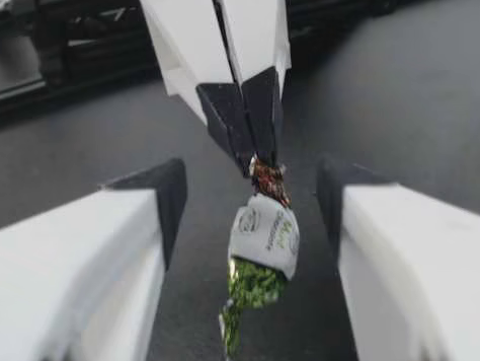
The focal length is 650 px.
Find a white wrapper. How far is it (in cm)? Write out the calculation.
Position in the image: (264, 237)
Edges: (234, 221), (298, 246)
Size in the image = √((298 − 234)² + (246 − 221)²) = 69 px
Actual size ≈ 1.9 cm
Distance = focal length × actual size ÷ size in the image = 650 × 1.9 ÷ 69 = 17.9 cm
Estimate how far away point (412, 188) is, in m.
0.45
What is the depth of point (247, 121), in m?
0.19
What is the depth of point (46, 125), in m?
0.61
